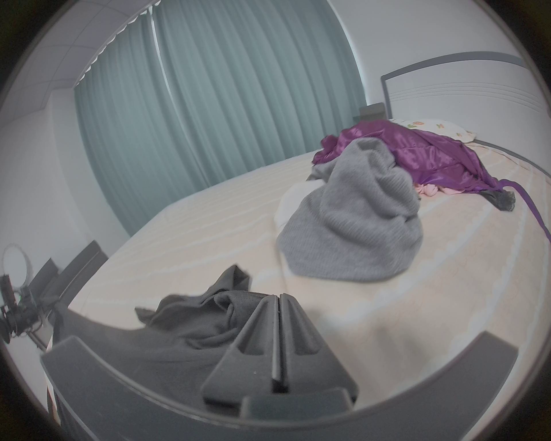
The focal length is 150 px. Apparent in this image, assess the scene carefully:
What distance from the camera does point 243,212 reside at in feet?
1.241

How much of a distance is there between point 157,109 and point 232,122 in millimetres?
799

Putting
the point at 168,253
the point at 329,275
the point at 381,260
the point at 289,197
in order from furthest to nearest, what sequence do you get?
the point at 168,253 > the point at 289,197 > the point at 329,275 > the point at 381,260

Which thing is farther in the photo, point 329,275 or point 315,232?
point 315,232

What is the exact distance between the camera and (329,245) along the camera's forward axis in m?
0.146

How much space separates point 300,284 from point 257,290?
0.164 feet

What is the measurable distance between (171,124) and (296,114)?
116.4 cm

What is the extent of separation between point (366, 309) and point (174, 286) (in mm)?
269

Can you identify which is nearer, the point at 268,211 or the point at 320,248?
the point at 320,248

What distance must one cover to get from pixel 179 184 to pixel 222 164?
532 millimetres

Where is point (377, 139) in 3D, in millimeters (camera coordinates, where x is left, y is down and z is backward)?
(-138, -109, -160)

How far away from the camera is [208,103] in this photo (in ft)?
3.341

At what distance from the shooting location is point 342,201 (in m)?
0.146

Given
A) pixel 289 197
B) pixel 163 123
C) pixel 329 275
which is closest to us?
pixel 329 275

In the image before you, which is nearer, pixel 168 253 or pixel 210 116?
pixel 168 253

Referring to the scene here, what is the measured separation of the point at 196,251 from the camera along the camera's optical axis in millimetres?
284

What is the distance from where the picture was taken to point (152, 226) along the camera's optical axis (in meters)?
0.699

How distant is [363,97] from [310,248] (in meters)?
1.671

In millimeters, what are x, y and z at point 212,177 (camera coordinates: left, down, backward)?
(608, -417, -1354)

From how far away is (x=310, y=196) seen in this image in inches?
7.76

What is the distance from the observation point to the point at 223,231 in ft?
1.052

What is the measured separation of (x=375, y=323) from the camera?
0.092 meters

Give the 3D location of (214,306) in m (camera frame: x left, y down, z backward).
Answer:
(0.061, 0.086, -0.131)
